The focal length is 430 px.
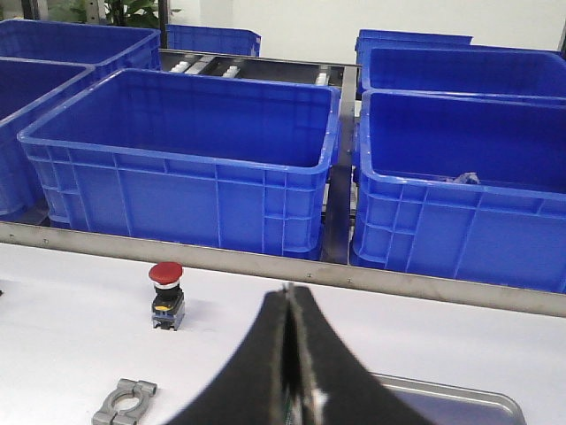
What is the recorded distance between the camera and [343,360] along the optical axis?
0.08 metres

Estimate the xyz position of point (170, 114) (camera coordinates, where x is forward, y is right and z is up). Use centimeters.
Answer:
(86.1, -21.7, 17.3)

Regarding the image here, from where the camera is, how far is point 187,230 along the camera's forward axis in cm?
63.3

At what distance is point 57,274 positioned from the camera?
0.62m

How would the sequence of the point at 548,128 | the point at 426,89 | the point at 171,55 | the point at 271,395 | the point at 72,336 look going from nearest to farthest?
the point at 271,395 < the point at 72,336 < the point at 548,128 < the point at 426,89 < the point at 171,55

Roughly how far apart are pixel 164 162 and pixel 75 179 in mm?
141

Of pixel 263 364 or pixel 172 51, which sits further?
pixel 172 51

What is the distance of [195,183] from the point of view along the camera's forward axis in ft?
1.91

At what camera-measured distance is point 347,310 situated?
57.2 centimetres

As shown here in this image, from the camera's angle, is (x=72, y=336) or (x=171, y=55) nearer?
(x=72, y=336)

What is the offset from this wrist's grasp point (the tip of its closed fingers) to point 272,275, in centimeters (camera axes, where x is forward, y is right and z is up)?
(51.5, -1.4, -7.4)

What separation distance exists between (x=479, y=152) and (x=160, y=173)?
1.865 ft

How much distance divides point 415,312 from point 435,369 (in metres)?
0.10

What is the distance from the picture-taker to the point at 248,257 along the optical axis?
24.55 inches

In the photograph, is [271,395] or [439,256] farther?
[439,256]

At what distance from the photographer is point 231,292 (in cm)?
59.4

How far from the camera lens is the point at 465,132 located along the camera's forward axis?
30.82 inches

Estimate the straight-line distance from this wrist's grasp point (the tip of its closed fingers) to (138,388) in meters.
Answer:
0.38

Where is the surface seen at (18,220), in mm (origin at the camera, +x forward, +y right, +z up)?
(677, -404, -29)

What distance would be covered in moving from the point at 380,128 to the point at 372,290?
1.071ft

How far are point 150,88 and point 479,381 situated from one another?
719 millimetres

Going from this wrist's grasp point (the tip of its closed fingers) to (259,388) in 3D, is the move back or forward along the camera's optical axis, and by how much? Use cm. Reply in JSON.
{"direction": "back", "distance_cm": 4.6}

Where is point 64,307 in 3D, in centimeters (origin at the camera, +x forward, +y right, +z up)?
(55.3, -27.2, -13.2)

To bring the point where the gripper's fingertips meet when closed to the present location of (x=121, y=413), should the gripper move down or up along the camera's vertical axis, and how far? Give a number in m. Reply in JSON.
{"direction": "down", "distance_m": 0.163}

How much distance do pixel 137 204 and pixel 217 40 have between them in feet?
5.40

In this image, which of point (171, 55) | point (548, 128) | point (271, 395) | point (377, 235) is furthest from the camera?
point (171, 55)

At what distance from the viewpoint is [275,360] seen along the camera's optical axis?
0.08 meters
